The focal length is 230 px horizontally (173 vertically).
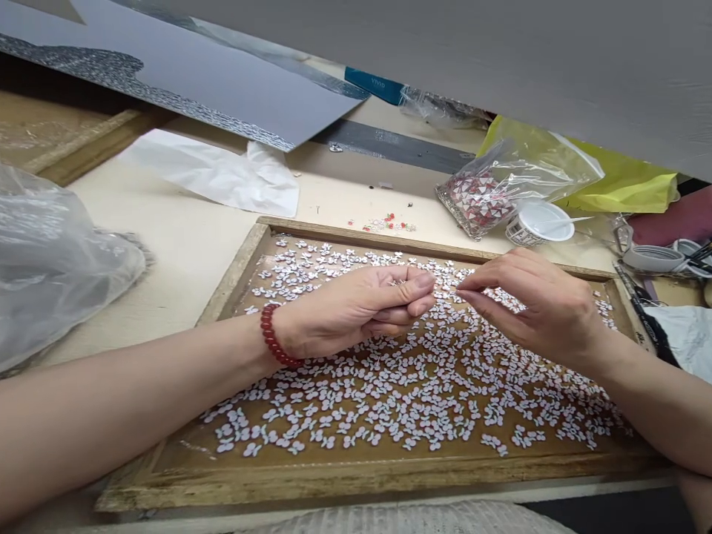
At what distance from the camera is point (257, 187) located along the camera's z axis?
0.306 m

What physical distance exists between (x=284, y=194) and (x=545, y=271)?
0.961 feet

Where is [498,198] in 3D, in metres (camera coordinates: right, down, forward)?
(0.166, -0.107, 0.244)

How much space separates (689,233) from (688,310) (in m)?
0.181

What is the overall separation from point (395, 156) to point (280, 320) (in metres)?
0.358

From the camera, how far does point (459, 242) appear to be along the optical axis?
0.292 meters

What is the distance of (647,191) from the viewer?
0.189 meters

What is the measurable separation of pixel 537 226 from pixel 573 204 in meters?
0.096

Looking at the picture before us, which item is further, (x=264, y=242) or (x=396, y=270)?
(x=264, y=242)

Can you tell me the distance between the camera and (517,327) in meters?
0.140

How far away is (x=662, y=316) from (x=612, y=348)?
0.879 ft

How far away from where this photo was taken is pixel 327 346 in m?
0.171

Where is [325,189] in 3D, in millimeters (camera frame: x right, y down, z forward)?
(-35, -130, 318)

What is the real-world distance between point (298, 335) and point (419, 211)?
9.85 inches

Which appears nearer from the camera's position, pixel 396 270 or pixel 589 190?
pixel 396 270

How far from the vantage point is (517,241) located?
0.294 metres

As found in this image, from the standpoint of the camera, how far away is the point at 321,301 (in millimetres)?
164

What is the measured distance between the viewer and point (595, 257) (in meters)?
0.299

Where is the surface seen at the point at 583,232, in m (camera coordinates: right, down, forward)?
(0.383, -0.078, 0.317)

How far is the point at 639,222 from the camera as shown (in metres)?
0.310
